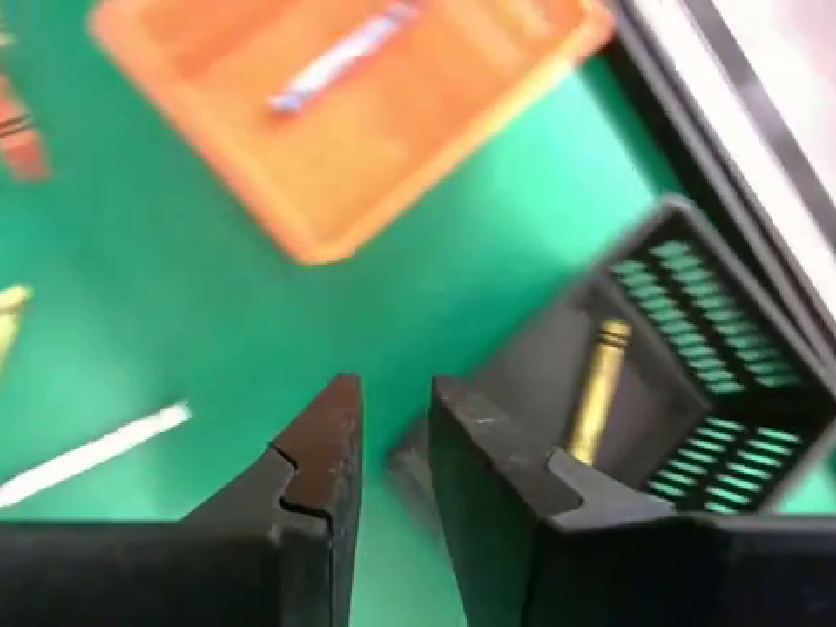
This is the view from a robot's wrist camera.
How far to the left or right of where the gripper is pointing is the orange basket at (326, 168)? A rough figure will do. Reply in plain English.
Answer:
With respect to the gripper tips, the lateral displacement of the orange basket is 2 cm left.
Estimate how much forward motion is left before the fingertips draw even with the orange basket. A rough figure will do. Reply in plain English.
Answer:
Along the tool axis, the orange basket sits beyond the tool tip by 16 cm.
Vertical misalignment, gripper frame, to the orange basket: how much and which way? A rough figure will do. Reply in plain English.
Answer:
The up/down offset of the orange basket from the tool axis, in the gripper frame, is 3 cm up.
